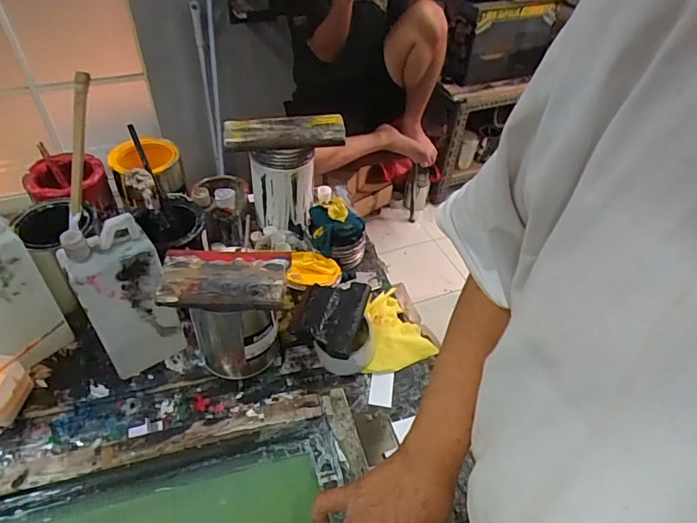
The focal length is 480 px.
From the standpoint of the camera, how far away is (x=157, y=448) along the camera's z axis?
540 mm

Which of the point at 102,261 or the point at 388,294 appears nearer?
the point at 102,261

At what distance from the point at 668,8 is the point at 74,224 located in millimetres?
723

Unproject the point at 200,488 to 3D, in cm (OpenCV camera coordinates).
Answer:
(-17.2, 26.4, 55.0)

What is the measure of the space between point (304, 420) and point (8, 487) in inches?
12.76

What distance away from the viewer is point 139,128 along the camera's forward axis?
247.2cm

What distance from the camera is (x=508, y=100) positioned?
2.182m

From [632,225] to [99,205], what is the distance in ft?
2.401

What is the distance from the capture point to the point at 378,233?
7.023 feet

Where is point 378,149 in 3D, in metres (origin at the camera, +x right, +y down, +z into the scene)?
(0.111, -0.428, 1.826)

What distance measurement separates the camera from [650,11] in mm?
209

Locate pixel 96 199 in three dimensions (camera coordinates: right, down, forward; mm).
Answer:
(-387, -95, 721)

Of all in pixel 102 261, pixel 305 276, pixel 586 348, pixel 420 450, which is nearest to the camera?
pixel 586 348

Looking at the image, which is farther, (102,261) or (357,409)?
(357,409)

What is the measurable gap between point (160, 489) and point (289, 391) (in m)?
0.191

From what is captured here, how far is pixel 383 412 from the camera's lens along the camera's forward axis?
63.2 cm

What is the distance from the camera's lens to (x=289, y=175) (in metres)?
0.804

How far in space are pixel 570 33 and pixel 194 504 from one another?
565 millimetres

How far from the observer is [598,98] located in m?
0.234

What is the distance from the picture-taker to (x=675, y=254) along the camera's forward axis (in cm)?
19.5

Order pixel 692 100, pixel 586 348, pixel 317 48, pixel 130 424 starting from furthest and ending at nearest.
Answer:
pixel 317 48
pixel 130 424
pixel 586 348
pixel 692 100

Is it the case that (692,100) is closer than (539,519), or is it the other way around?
(692,100)

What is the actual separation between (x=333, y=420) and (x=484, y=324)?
0.797 ft
